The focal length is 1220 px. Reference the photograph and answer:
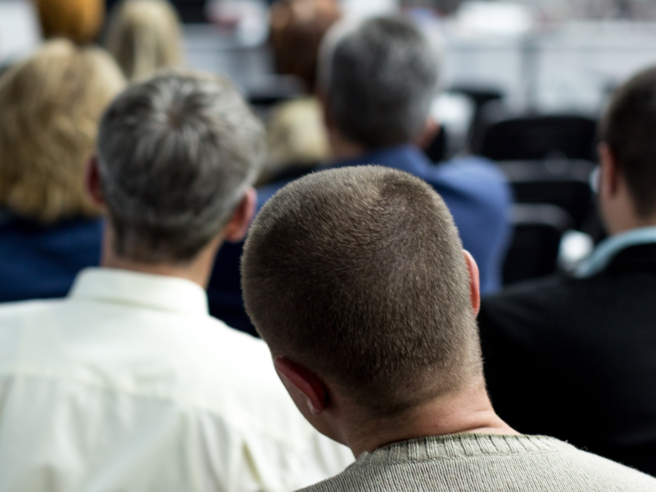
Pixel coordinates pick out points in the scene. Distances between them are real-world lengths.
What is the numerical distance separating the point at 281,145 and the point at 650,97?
1.35m

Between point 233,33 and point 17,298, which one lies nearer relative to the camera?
point 17,298

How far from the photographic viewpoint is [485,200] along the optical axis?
2.39m

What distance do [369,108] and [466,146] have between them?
2.99m

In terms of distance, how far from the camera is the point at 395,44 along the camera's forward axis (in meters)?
2.56

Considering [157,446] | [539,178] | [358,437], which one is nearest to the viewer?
[358,437]

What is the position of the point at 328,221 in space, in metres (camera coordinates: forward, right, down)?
(0.83, 0.00, -0.02)

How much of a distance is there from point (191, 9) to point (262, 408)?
769 centimetres

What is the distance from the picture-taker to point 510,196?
331 centimetres

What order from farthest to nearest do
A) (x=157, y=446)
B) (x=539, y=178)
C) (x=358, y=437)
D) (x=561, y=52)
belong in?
(x=561, y=52), (x=539, y=178), (x=157, y=446), (x=358, y=437)

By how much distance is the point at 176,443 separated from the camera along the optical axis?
1423 mm

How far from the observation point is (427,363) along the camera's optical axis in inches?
33.4

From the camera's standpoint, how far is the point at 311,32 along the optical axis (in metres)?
3.59

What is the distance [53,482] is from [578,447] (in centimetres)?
61

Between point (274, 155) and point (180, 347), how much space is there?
1662mm

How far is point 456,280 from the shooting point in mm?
862

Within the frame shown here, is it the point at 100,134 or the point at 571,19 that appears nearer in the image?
the point at 100,134

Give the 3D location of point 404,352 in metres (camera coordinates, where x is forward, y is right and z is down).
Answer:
(0.84, 0.05, 0.07)

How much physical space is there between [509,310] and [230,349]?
1.26ft

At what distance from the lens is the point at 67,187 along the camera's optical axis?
202 centimetres

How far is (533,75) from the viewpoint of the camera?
7771 mm

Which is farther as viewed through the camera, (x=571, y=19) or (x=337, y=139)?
(x=571, y=19)

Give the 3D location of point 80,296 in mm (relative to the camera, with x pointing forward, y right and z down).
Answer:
(1525, -313, 64)
